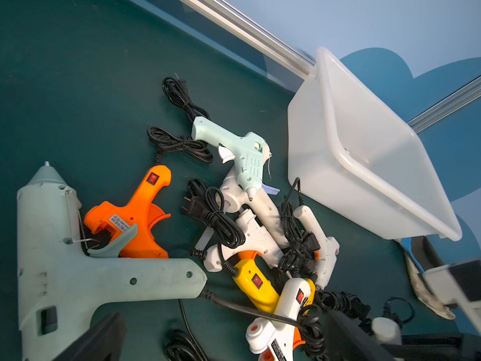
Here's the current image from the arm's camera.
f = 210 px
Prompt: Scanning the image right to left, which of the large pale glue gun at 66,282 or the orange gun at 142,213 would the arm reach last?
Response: the large pale glue gun

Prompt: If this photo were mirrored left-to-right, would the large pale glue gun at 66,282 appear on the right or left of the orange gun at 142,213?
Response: right

